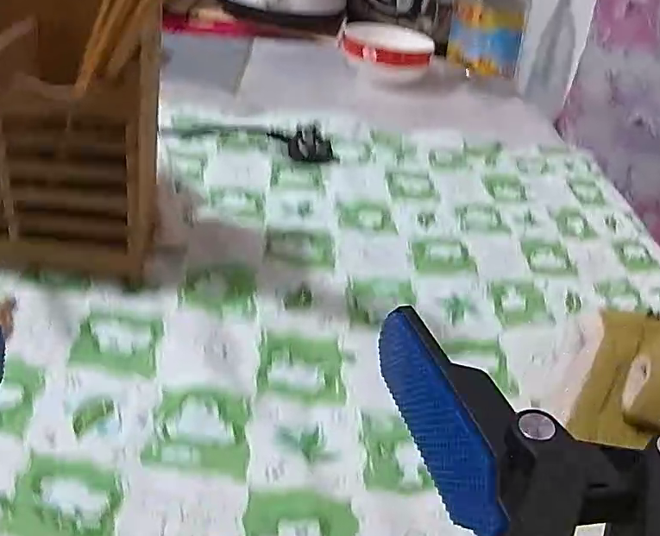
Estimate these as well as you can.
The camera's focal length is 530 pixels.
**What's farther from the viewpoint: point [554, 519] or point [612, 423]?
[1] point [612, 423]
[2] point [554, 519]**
1

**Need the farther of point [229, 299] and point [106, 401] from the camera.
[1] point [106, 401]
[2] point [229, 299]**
2

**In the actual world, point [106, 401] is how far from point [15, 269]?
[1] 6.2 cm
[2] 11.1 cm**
2

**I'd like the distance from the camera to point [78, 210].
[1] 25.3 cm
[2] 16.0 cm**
1

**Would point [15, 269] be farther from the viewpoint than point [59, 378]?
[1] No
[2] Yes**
2

